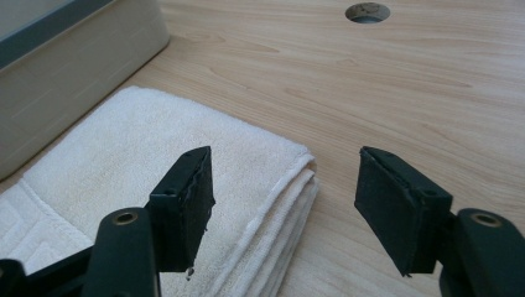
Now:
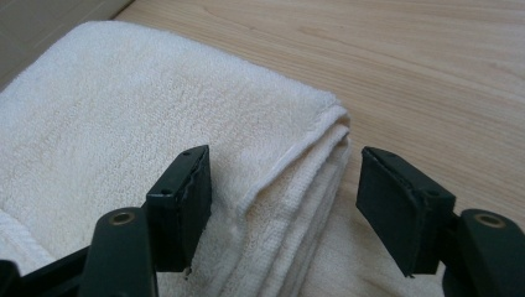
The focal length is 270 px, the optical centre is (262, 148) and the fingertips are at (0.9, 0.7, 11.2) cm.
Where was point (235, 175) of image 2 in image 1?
[239, 200]
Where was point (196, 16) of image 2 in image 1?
[204, 75]
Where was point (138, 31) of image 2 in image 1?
[169, 99]
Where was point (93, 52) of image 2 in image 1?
[137, 113]
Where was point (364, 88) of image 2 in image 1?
[333, 139]
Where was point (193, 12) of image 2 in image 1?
[202, 72]
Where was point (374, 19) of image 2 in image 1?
[342, 85]
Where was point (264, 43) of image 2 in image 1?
[259, 99]
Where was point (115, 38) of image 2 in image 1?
[153, 104]
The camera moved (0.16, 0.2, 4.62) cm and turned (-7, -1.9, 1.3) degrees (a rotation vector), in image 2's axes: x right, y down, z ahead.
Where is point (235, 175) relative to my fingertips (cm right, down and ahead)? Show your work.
Same point in image 1: (239, 200)
Lens distortion: small, but the parallax is too slight for a reliable depth
Depth ≈ 8.6 cm
Right of the camera = (x - centre x) · depth / focal length = (235 - 262) · 8.6 / 270 = -0.9 cm
Down from the camera = (y - centre y) · depth / focal length = (175 - 148) · 8.6 / 270 = 0.9 cm
Offset = (right, down, depth) - fingertips = (-0.9, 0.9, 8.6) - (0.9, 0.7, 11.2) = (-1.8, 0.2, -2.6) cm
Between the fingers? maybe
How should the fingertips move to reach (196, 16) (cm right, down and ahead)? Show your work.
Same point in image 1: (204, 75)
Lens distortion: small
With the camera's turn undone = (204, 75) rotated by (7, 1.9, -1.3) degrees = (209, 40)
Shift in y = 40 - 16 = 24 px
Pixels from centre = 40 - 148 = -108 px
Depth = (focal length · move down - pixels from centre · move ahead) / shift = (270 · 0.2 - (-108) · 4.62) / 24 = (54 - (-498.96)) / 24 = 552.96 / 24 = 23.0 cm
Right of the camera = (x - centre x) · depth / focal length = (196 - 262) · 23.0 / 270 = -5.6 cm
Down from the camera = (y - centre y) · depth / focal length = (16 - 148) · 23.0 / 270 = -11.2 cm
Offset = (right, down, depth) - fingertips = (-5.6, -11.2, 23.0) - (0.9, 0.7, 11.2) = (-6.5, -11.9, 11.8) cm
Between the fingers? no
